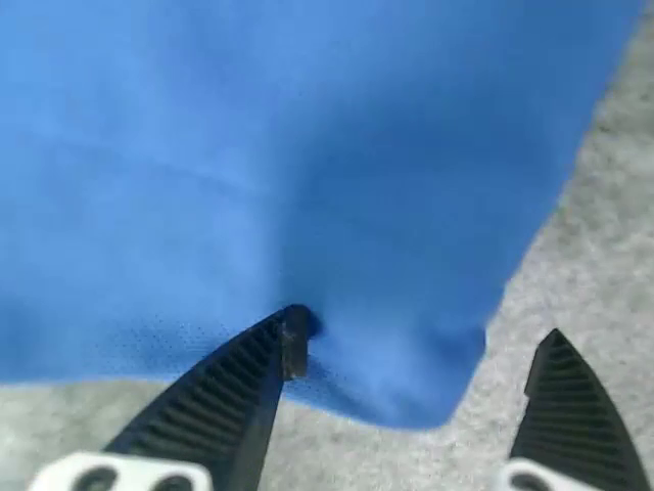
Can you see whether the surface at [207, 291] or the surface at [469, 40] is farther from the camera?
the surface at [207, 291]

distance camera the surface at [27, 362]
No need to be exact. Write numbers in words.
one hundred forty-four millimetres

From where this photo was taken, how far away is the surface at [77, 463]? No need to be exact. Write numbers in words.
seventy millimetres

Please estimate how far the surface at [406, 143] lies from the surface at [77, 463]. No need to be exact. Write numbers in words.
ninety-seven millimetres

